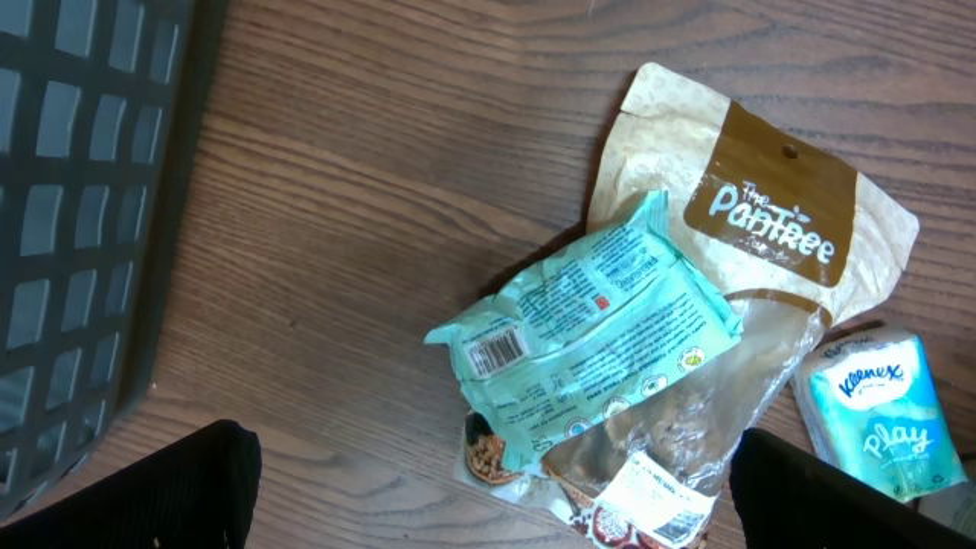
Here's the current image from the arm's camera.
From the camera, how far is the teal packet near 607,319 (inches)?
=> 8.4 inches
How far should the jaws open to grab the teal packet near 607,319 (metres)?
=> 0.073 metres
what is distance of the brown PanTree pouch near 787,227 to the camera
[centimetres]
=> 20.6 centimetres
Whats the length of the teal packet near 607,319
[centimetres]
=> 11.6 centimetres
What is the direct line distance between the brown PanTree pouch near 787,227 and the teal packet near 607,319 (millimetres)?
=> 84 millimetres
